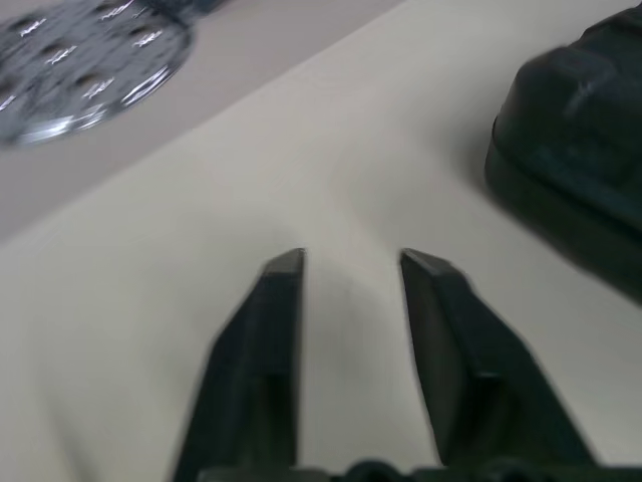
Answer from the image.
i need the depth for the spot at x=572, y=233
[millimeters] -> Around 151 mm
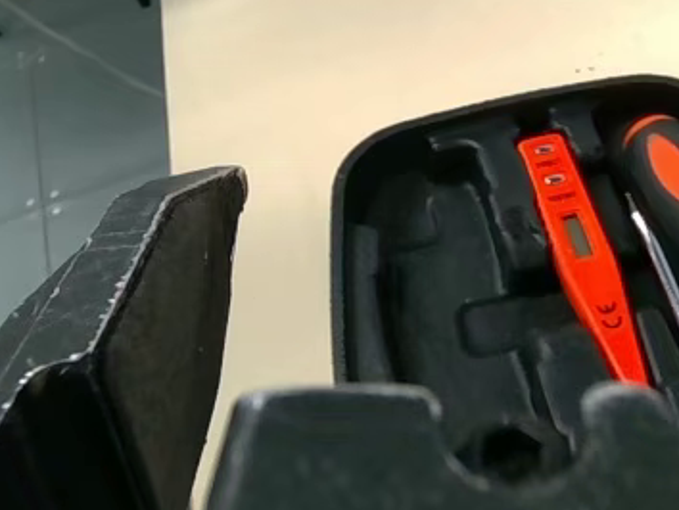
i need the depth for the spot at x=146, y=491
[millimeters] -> Around 69 mm
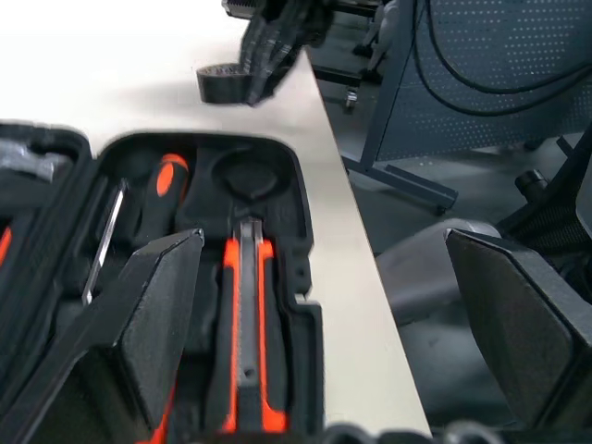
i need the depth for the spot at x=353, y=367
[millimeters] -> Around 191 mm
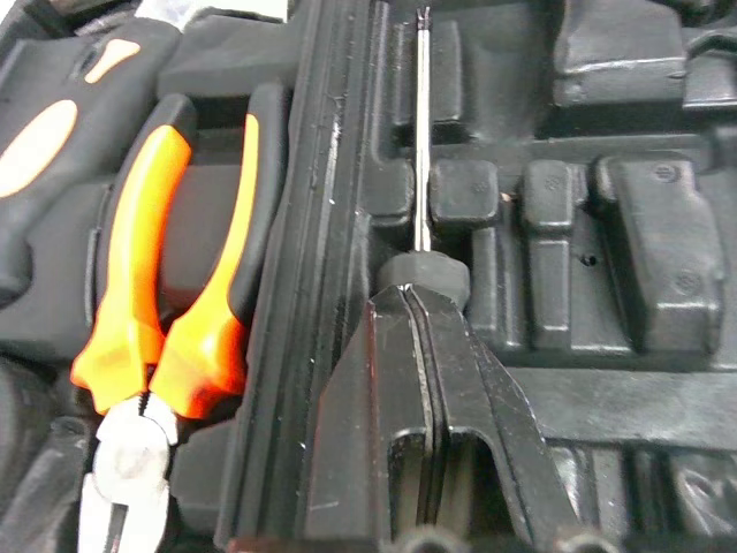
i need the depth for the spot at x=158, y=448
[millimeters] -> Around 102 mm
